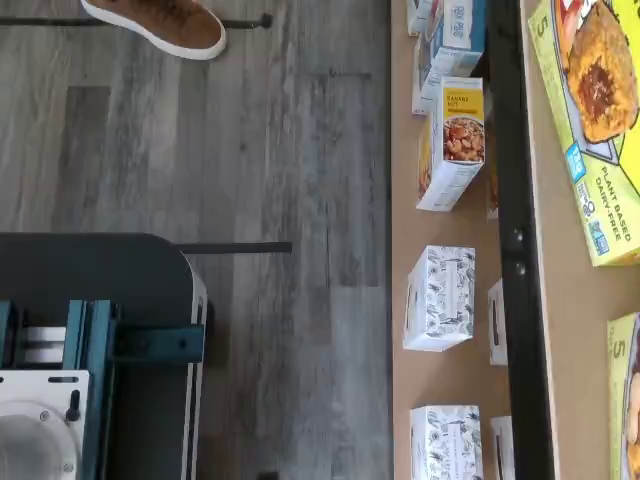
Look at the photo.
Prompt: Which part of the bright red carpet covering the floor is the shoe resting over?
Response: There is no red carpet; the floor is grey with a wood-plank look.

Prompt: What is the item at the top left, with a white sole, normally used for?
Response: Wearing on a foot

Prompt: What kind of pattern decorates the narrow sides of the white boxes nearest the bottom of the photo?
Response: Dark botanical-style line drawings

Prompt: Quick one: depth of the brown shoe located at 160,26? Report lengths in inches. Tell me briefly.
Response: 44.4 inches or so.

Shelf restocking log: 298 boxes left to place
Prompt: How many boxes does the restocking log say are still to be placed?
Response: 298 boxes

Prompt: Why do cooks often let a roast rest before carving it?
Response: Resting helps the meat keep more of its juices when it is cut.

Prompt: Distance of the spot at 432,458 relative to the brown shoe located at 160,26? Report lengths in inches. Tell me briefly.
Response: 35.1 inches

